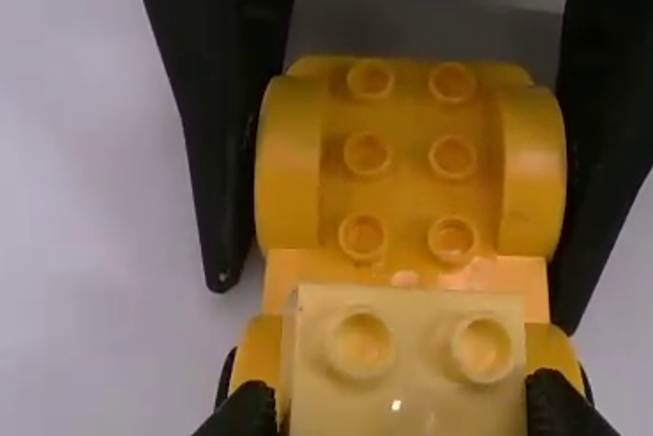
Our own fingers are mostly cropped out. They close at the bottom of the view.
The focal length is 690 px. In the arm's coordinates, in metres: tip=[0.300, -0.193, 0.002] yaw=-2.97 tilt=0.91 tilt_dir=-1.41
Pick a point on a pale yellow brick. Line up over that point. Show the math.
Pale yellow brick: pixel (410, 429)
Spot straight below the gripper: (401, 415)
Offset right in the picture ≈ 0.001 m
Offset up in the picture ≈ -0.003 m
Picture right, in the arm's axes = (cos(yaw), sin(yaw)) = (cos(-2.97), sin(-2.97)) = (-0.985, -0.171)
Picture up, in the arm's axes = (-sin(yaw), cos(yaw)) = (0.171, -0.985)
Move = offset right × picture right + offset up × picture up = 0.001 × (-0.985, -0.171) + (-0.003) × (0.171, -0.985) = (-0.001, 0.003) m
Goal = tip + move = (0.300, -0.193) + (-0.001, 0.003) = (0.299, -0.190) m
Distance to move = √((-0.001)² + 0.003²) = 0.003 m
Lined up before moving (within 0.02 m)? 0.003 < 0.02, so yes
